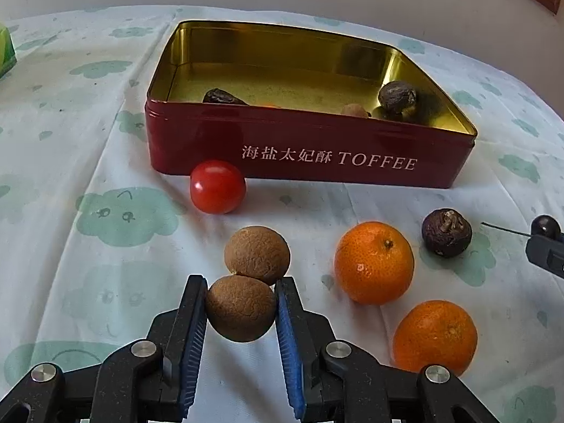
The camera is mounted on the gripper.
<question>If someone at the camera is told to take the rightmost of the two, which do they pick, the red tomato at (217,185) or the dark wrinkled fruit at (446,232)?</question>
<answer>The dark wrinkled fruit.</answer>
<question>To swap the dark wrinkled fruit at (446,232) and the red tomato at (217,185), which way should someone at the camera slide the red tomato at (217,185), right or left?</question>
<answer>Right.</answer>
